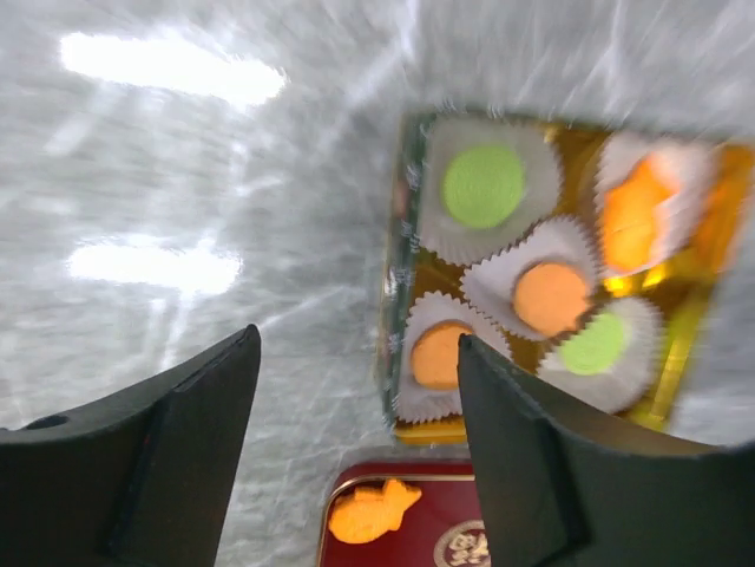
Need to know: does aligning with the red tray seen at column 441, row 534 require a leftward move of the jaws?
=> nope
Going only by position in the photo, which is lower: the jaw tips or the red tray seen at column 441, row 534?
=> The red tray seen at column 441, row 534 is lower in the photo.
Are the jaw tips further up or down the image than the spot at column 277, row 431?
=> In the image, the jaw tips appear further up.
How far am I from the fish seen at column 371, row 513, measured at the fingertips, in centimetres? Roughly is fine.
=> I'd put it at 20 cm.
